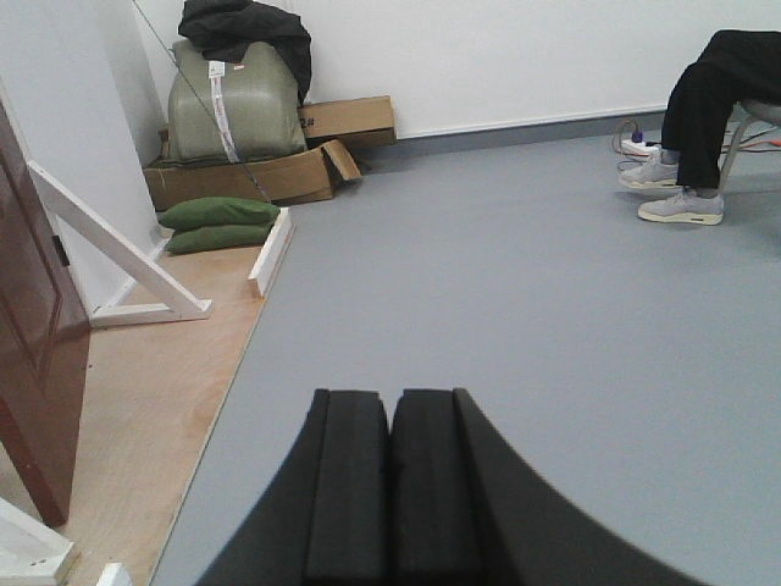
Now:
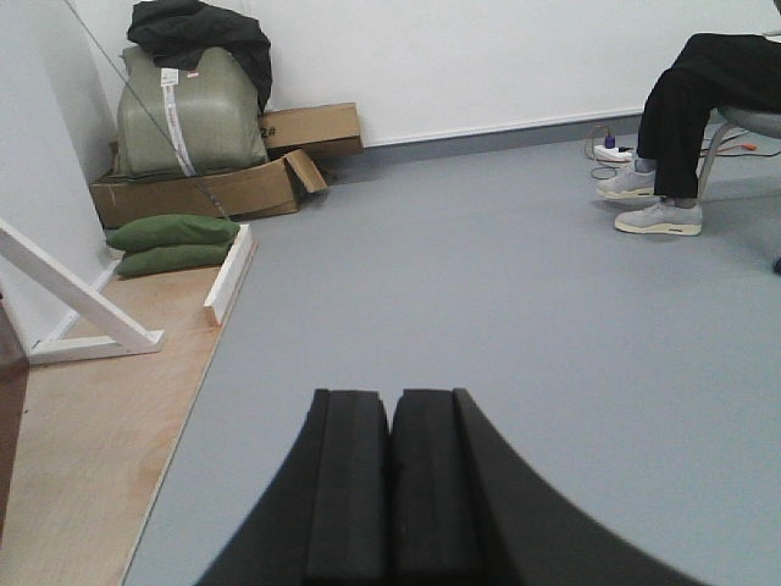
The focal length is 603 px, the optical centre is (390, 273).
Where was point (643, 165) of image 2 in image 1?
[668, 157]
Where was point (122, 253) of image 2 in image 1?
[172, 231]
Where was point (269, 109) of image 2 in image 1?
[308, 101]
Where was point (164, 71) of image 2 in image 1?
[211, 63]
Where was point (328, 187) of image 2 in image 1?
[362, 176]
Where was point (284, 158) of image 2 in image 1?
[322, 147]
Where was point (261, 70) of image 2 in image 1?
[302, 63]
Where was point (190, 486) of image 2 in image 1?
[239, 431]
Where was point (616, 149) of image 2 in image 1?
[643, 143]
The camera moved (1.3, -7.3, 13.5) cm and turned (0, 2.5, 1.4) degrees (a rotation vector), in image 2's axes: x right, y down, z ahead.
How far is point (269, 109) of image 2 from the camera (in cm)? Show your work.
Same point in image 1: (308, 101)
Lens distortion: small
With the camera's turn undone = (308, 101) rotated by (0, -2.5, -1.4) degrees = (277, 102)
Shift in x = 277 - 269 = 8 px, too small to triangulate
Depth by eye ≈ 312.3 cm
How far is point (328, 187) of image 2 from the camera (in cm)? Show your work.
Same point in image 1: (362, 176)
Lens distortion: small
With the camera's turn undone = (362, 176) rotated by (0, -2.5, -1.4) degrees = (333, 177)
Shift in y = 177 - 187 = -10 px
Pixels from centre = 177 - 273 = -96 px
Depth = (focal length · move down - pixels from centre · move ahead) / shift = (603 · (-7.3) - (-96) · 13.5) / (-10) = (-4401.9 - (-1296)) / (-10) = -3105.9 / (-10) = 310.6 cm
